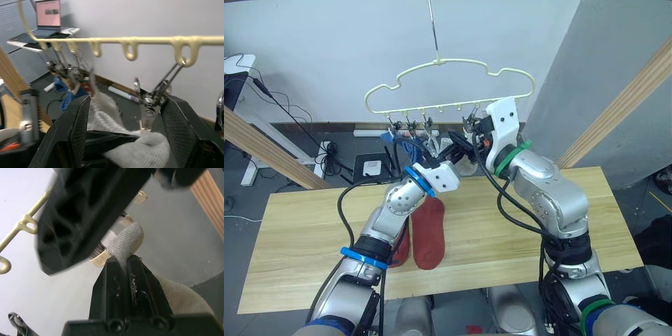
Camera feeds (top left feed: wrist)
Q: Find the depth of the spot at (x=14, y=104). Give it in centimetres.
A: Maybe 47.3 centimetres.
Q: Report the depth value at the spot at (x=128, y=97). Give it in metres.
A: Depth: 1.035 metres.
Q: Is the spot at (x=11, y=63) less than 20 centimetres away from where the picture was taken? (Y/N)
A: N
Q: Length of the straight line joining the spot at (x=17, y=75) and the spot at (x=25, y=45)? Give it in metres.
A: Straight line: 0.614 metres.
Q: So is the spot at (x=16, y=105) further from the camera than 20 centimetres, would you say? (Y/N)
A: Y
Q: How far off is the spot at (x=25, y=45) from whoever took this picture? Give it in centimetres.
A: That's 94.6 centimetres.
